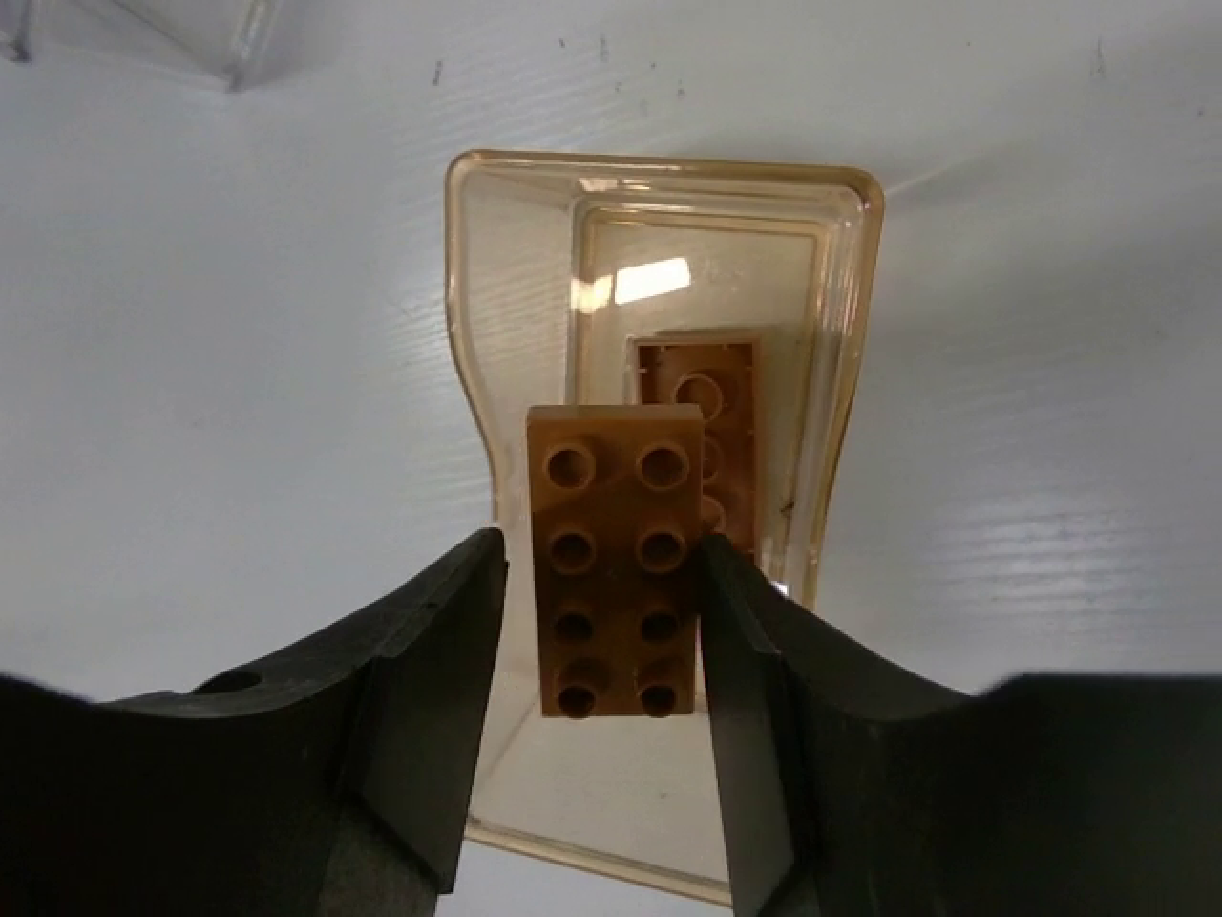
- how far between the tan container at column 478, row 287 and the orange-brown brick at column 617, row 480
Answer in millimetres. Leave out the unit.
= 106
- Does a 17 mm opening suffice to grasp the orange-brown brick across its width?
= nope
- How far away from the viewer does the tan container sit in millimetres? Leave out the unit.
= 214
